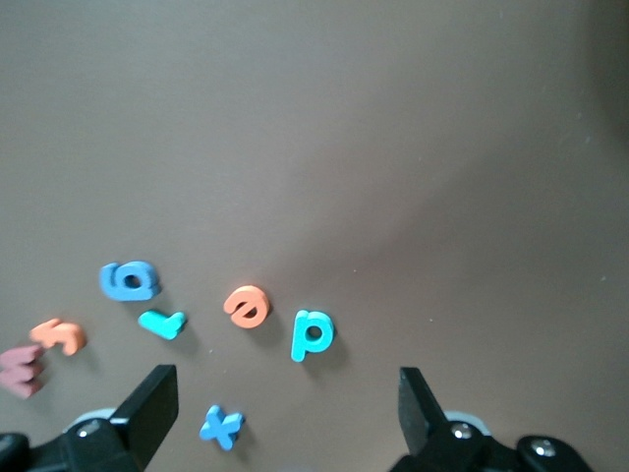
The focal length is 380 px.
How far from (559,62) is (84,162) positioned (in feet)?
0.921

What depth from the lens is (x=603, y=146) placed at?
211 mm

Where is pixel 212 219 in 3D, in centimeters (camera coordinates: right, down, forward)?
(-6.4, -1.1, 23.4)

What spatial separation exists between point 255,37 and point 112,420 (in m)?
0.197

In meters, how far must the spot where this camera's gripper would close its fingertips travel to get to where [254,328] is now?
0.088

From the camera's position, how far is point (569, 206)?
0.219 meters

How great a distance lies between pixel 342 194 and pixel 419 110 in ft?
0.209

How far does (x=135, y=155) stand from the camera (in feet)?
0.752

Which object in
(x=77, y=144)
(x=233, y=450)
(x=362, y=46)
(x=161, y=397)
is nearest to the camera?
(x=161, y=397)

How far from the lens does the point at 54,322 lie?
0.250 metres

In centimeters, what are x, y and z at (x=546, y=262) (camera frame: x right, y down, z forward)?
(13.8, 1.5, 22.6)

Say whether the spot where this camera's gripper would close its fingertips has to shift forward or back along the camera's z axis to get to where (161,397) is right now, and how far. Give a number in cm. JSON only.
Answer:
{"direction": "back", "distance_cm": 3.1}

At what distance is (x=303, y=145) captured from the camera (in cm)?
22.2

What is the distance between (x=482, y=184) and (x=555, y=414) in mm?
159

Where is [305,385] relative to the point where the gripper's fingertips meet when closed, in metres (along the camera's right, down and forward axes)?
(0.003, 0.039, 0.089)

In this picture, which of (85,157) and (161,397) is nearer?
(161,397)

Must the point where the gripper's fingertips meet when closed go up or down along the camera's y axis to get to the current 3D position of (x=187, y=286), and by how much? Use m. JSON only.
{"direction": "up", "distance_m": 0.028}

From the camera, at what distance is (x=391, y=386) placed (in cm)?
24.9

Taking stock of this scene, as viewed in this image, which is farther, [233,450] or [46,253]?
[233,450]

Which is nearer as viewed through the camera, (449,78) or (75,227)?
(449,78)

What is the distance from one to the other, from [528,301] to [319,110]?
0.559ft

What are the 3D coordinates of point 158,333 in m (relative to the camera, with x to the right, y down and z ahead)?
(-0.101, 0.062, 0.242)

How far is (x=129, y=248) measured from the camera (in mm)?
241

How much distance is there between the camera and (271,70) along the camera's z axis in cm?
21.5

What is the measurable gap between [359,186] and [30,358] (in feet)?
0.802

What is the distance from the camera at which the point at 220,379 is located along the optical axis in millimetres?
255

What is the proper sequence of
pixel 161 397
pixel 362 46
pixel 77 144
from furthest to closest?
pixel 77 144, pixel 362 46, pixel 161 397
